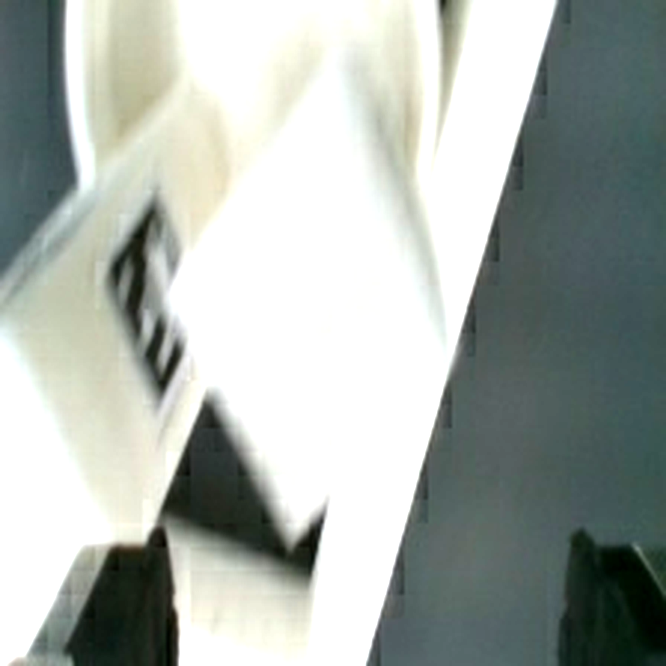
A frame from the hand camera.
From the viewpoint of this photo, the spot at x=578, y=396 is 19.3 centimeters away.
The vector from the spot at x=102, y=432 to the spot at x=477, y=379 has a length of 14.1 centimeters.
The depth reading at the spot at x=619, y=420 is 19.7 centimeters.
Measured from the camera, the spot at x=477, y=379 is 19.0 centimeters away.
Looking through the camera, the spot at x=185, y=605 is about 18.1 centimeters away.
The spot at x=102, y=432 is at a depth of 9.2 centimeters.
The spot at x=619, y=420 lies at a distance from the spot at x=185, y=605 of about 18.1 centimeters.
